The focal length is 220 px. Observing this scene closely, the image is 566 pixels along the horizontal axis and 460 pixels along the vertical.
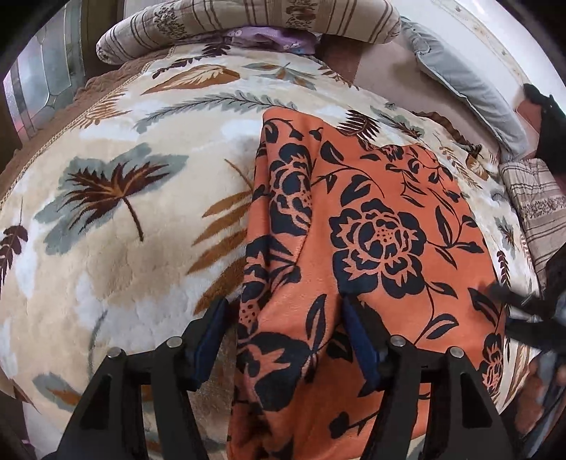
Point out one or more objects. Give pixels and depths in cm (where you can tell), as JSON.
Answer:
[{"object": "grey cushion", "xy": [460, 74]}, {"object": "striped bolster", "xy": [247, 21]}, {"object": "leaf-patterned blanket", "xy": [123, 247], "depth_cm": 12.1}, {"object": "striped cushion", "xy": [533, 212]}, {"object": "purple cloth", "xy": [268, 35]}]

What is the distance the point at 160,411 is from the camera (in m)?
0.04

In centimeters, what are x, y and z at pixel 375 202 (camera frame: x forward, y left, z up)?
(13.4, -6.2, 2.7)

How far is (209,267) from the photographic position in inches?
5.19

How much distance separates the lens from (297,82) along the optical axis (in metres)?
0.34

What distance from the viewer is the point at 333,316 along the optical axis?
96 millimetres

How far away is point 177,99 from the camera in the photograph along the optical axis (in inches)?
9.18

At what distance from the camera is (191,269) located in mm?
128

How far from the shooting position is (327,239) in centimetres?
11.5

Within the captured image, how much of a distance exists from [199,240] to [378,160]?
0.520ft

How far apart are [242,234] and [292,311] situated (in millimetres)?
77

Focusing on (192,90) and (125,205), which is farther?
(192,90)

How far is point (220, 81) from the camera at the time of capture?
276 mm

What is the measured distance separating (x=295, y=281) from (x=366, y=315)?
36 mm

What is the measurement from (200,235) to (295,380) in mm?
109

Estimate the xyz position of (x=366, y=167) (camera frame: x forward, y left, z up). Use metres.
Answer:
(0.154, -0.066, 0.059)

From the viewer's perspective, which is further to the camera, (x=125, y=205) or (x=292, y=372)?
(x=125, y=205)

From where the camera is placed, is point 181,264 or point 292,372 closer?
point 292,372
